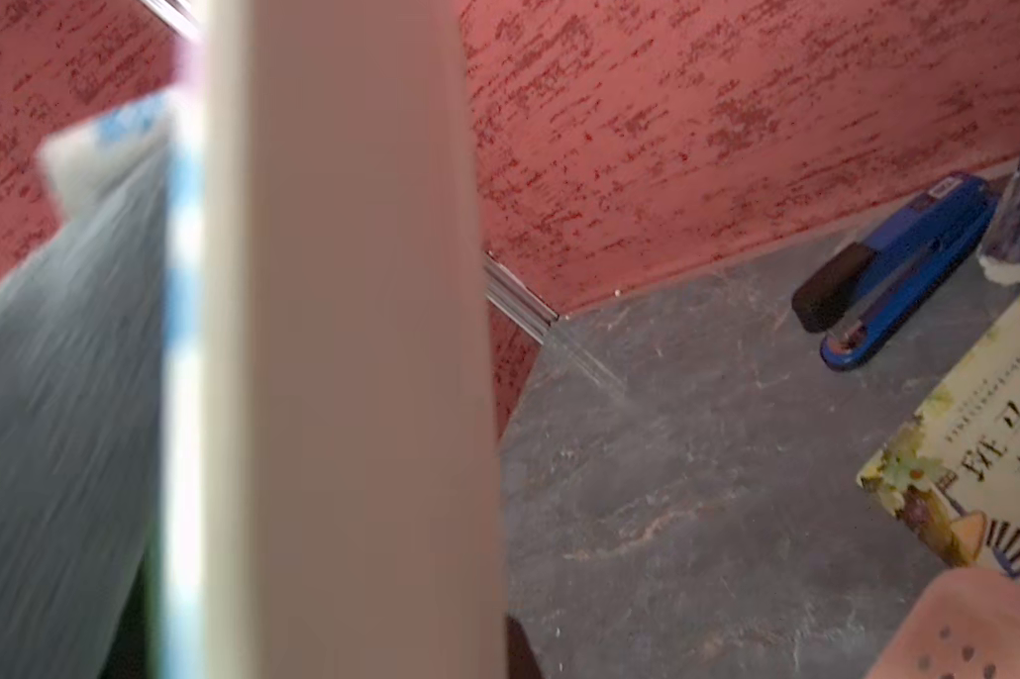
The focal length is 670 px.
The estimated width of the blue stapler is 0.057 metres.
